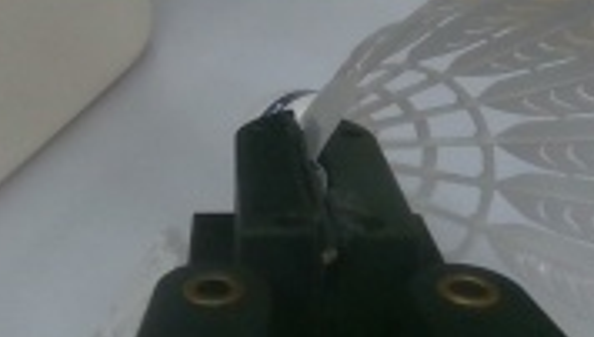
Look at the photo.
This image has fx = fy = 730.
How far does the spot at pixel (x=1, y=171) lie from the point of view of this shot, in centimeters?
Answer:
Somewhere near 28.4 centimeters.
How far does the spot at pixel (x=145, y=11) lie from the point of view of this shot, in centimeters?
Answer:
Somewhere near 31.4 centimeters.
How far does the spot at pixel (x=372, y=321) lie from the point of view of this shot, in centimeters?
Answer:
Somewhere near 8.1 centimeters.
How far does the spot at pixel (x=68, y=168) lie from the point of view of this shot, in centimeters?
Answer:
Somewhere near 30.5 centimeters.
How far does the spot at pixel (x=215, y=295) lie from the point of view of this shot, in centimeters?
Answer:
Somewhere near 7.4 centimeters.
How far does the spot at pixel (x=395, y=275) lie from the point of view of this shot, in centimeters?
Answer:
Somewhere near 8.1 centimeters.
